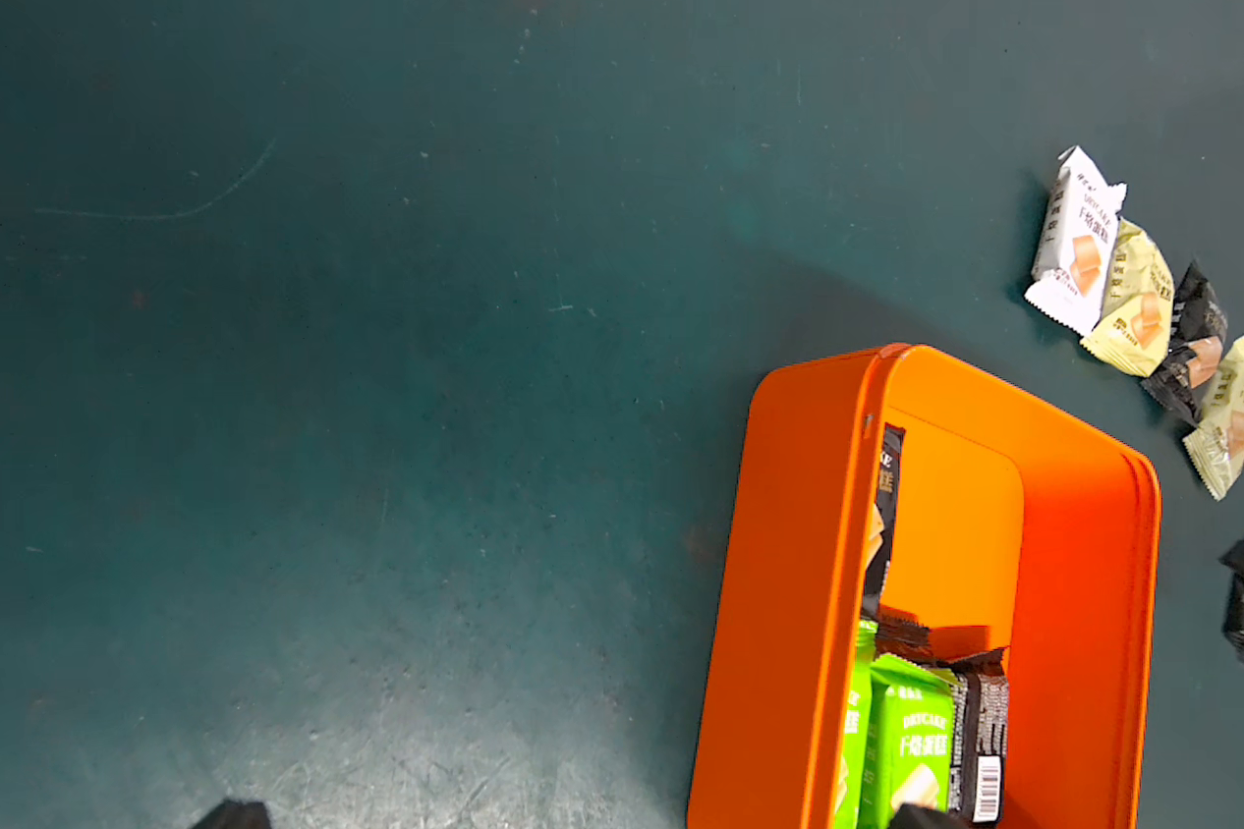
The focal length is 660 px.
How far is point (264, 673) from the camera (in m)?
0.174
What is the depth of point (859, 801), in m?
0.242
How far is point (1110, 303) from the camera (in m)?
0.357
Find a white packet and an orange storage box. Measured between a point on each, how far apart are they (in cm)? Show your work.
White packet: at (1086, 203), depth ≈ 34.2 cm
Orange storage box: at (1027, 526), depth ≈ 32.1 cm
Offset across the image ≈ 16.2 cm
Depth offset = 34.2 - 32.1 = 2.1 cm
Total distance = √(offset across the image² + depth offset²) = √(16.2² + 2.1²) = 16.3 cm
